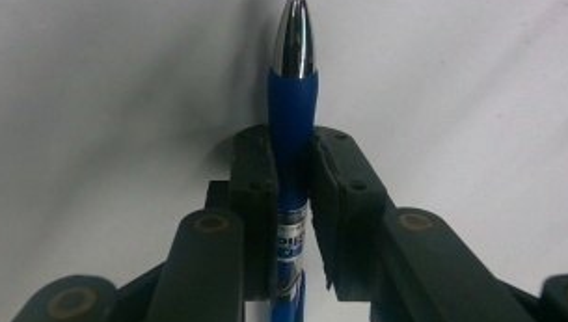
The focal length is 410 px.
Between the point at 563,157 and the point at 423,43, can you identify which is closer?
the point at 423,43

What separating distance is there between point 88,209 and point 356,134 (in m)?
0.079

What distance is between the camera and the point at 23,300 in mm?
114

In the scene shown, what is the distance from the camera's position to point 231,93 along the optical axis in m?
0.101

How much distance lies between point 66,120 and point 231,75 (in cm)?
4.0

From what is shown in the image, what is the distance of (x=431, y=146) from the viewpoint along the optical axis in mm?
140

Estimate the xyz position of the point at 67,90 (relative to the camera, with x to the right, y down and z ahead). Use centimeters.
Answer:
(-4.8, -1.6, 8.5)

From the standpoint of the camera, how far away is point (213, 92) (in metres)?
0.099

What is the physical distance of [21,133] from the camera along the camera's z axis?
8.6 cm

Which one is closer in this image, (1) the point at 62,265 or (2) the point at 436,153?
(1) the point at 62,265

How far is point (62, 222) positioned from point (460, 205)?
143 mm

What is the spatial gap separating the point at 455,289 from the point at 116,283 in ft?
0.332

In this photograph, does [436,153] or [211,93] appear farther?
[436,153]

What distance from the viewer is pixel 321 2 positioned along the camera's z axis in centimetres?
9.6

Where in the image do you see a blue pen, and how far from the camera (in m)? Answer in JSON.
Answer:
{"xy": [291, 146], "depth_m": 0.091}

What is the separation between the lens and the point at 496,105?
0.141 metres

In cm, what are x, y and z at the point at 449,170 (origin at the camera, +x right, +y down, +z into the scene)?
(6.0, 0.3, 15.2)

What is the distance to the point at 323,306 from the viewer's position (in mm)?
175
